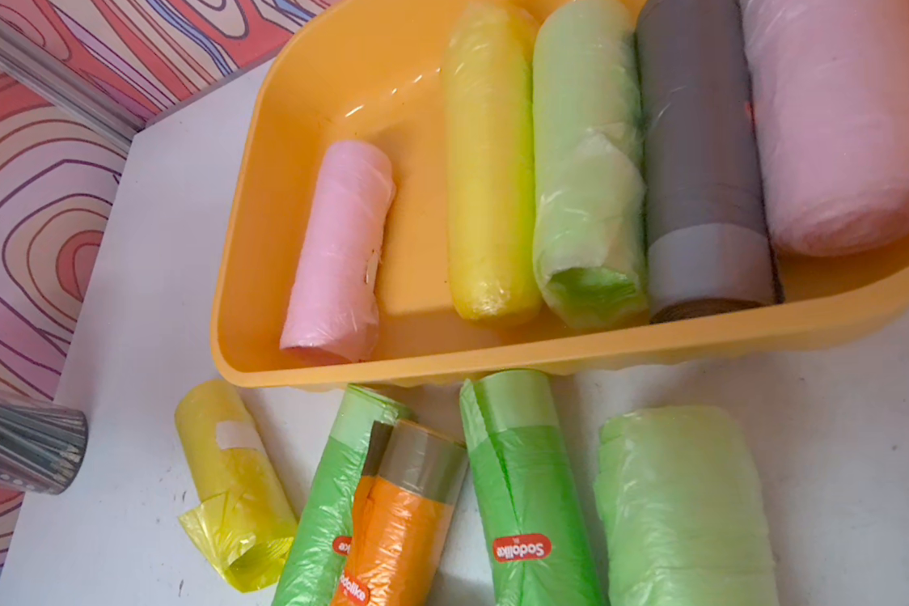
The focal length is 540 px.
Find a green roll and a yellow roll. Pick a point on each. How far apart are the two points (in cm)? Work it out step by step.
Green roll: at (679, 496), depth ~ 18.8 cm
Yellow roll: at (243, 519), depth ~ 32.3 cm
Gap in the image plane ~ 19.3 cm
Depth gap = 32.3 - 18.8 = 13.5 cm
Distance = sqrt(gap in the image plane**2 + depth gap**2) = sqrt(19.3**2 + 13.5**2) = 23.6 cm
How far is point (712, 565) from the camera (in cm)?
18.0
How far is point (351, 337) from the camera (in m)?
0.33
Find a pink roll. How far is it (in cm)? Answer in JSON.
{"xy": [847, 108], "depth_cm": 19.2}
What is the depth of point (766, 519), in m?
0.21
